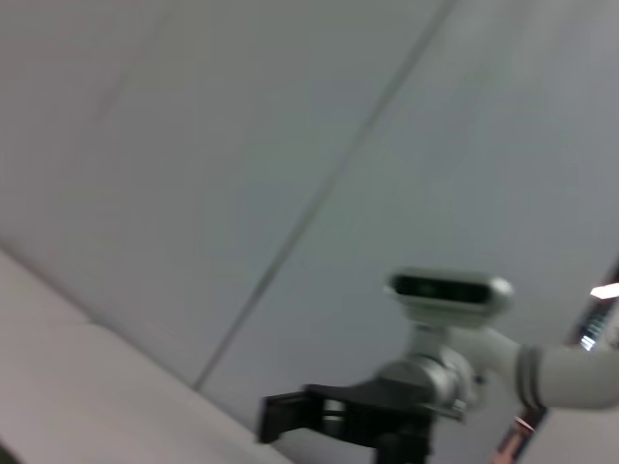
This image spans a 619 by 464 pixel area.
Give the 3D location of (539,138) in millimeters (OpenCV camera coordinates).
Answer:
(317, -129, 836)

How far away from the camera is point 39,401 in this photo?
0.56 meters

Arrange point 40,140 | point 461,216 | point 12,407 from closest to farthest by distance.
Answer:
point 12,407 → point 461,216 → point 40,140

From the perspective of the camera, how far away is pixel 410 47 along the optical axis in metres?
0.89

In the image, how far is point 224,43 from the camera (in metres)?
0.94

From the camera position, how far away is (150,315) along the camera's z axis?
896 millimetres

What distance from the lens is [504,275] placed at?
2.681ft

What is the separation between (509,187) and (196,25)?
54.0 cm

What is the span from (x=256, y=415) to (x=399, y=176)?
0.39 metres

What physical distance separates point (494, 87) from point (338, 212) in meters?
0.28

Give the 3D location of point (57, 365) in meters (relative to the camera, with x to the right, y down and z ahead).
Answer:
(-0.279, 0.148, 0.664)

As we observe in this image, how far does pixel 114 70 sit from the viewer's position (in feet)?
3.18

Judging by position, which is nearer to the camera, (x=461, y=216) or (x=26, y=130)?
(x=461, y=216)

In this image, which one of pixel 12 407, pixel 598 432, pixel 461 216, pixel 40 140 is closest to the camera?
pixel 12 407

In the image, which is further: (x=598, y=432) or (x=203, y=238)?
(x=598, y=432)

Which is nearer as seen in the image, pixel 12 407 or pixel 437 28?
pixel 12 407

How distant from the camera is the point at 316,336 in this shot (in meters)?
0.85

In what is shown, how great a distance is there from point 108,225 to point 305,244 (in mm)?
312

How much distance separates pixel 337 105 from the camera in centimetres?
89.3

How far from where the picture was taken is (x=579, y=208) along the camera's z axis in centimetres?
81.5

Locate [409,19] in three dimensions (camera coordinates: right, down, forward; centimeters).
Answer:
(14.7, -31.4, 89.4)

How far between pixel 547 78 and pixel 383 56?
0.23 m

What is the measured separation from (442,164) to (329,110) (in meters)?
0.18
